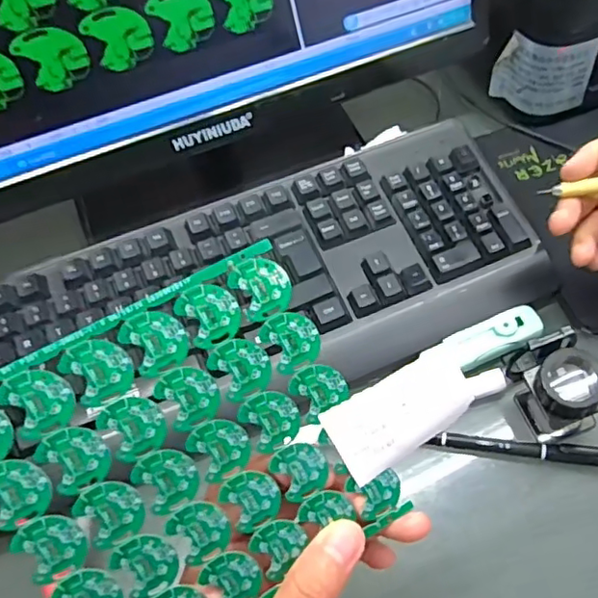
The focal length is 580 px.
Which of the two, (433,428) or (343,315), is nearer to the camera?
(433,428)

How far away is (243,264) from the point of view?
21.9 centimetres

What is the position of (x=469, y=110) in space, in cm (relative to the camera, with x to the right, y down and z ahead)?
(15.2, -16.3, 51.4)

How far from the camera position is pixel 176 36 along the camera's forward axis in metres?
0.39

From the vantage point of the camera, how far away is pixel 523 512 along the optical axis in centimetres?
32.2

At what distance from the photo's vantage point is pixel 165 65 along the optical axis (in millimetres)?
398

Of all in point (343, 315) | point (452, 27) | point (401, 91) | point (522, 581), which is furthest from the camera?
point (401, 91)

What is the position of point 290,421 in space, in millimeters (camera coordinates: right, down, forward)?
(-2, 46, 218)

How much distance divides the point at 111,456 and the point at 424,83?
0.44 metres

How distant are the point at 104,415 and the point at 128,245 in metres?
0.23

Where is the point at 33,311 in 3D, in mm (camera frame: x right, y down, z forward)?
(-162, 11, 407)

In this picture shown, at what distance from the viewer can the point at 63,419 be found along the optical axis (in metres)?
0.21

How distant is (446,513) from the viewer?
1.065 ft

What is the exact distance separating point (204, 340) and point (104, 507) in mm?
65

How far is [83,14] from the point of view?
1.205 ft

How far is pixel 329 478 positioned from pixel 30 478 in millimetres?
99

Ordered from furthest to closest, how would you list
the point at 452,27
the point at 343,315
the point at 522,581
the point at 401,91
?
1. the point at 401,91
2. the point at 452,27
3. the point at 343,315
4. the point at 522,581

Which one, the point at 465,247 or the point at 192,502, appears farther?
the point at 465,247

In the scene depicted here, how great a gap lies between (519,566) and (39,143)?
0.39m

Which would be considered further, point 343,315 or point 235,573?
point 343,315

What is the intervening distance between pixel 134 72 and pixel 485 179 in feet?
0.80

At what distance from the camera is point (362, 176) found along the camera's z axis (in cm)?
43.3

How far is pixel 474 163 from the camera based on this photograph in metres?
0.43
